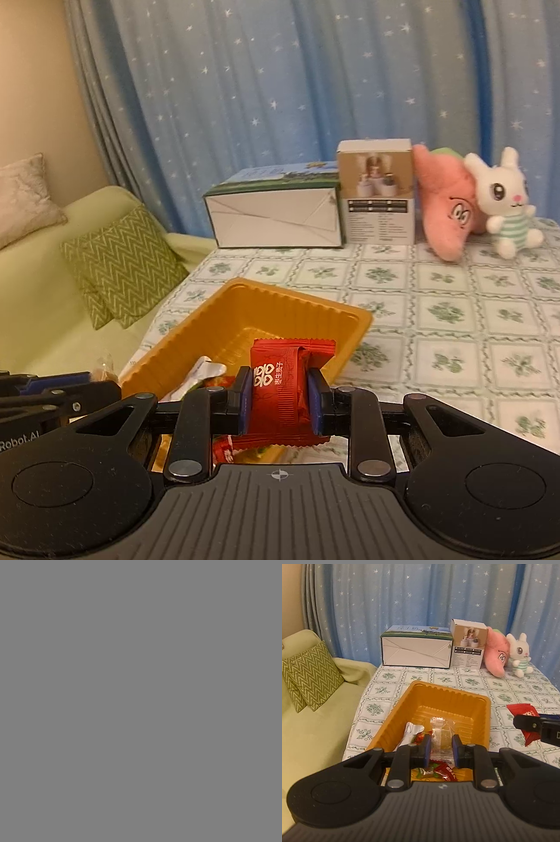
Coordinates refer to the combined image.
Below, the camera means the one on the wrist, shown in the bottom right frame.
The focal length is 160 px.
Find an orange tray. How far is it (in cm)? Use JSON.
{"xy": [480, 713], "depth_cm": 40.2}
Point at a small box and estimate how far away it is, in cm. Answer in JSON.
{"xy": [469, 644], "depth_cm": 59.8}
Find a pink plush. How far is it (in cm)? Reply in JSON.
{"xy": [496, 654], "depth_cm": 63.1}
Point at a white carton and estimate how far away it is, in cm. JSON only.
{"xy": [415, 649], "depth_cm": 58.1}
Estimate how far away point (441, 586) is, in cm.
74.5
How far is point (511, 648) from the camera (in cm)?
61.3
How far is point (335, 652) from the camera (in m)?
1.084
